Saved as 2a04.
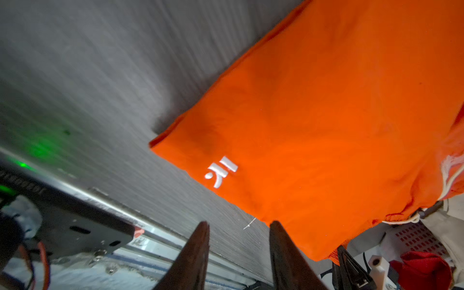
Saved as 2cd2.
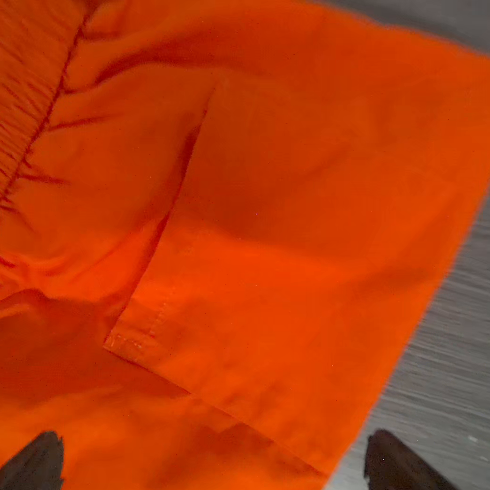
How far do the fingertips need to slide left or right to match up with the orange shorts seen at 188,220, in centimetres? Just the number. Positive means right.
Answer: -0.9
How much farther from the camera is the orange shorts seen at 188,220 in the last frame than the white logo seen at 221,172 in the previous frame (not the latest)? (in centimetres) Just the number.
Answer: 2.3
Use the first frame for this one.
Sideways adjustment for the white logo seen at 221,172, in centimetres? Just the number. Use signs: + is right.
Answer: -1.2
